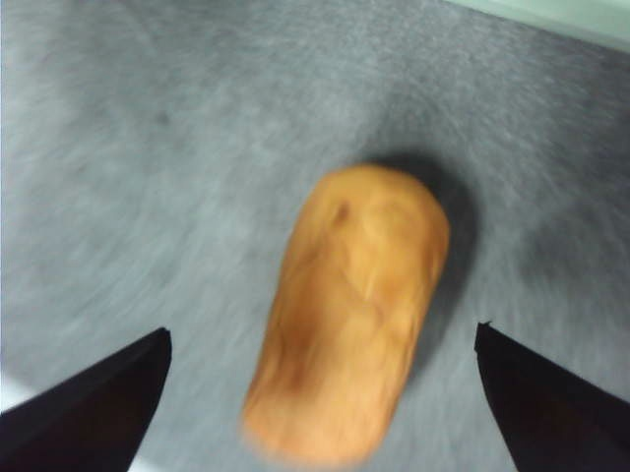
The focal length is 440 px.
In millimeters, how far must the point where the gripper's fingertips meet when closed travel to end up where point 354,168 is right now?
51

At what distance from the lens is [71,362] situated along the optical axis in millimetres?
200

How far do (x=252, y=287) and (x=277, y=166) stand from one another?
0.049 metres

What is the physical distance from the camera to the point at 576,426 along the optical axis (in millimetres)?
81

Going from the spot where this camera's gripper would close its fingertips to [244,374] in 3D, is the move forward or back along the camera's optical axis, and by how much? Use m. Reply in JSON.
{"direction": "forward", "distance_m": 0.056}

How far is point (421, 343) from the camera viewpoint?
0.160 metres

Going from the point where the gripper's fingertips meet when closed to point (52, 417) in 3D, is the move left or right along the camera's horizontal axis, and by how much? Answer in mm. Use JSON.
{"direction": "left", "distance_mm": 49}

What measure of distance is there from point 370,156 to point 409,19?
49mm

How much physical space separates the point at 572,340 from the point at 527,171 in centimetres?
5.8

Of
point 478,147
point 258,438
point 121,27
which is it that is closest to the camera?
point 258,438

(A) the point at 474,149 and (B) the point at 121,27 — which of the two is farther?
(B) the point at 121,27

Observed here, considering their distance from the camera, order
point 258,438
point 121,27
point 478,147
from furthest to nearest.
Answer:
point 121,27, point 478,147, point 258,438

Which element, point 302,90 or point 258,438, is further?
point 302,90

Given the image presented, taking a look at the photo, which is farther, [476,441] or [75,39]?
[75,39]

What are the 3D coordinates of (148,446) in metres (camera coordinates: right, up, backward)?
(-0.075, -0.092, -0.192)

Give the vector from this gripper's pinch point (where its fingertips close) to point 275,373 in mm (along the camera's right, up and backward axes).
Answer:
(-14, -9, -1)

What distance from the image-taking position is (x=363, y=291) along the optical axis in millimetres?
117

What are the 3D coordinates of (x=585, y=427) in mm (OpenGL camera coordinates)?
(46, -34, -78)

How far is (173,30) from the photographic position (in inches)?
7.05

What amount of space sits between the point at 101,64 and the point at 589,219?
19.6 centimetres

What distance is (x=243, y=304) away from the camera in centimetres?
17.7

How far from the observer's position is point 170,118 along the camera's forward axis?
0.594 feet

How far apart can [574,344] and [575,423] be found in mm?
76

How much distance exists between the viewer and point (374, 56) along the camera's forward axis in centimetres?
15.9

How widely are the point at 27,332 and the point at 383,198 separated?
183 mm

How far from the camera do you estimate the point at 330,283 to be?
0.393 ft

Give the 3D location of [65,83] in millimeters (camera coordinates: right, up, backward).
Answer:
(-112, 66, -193)
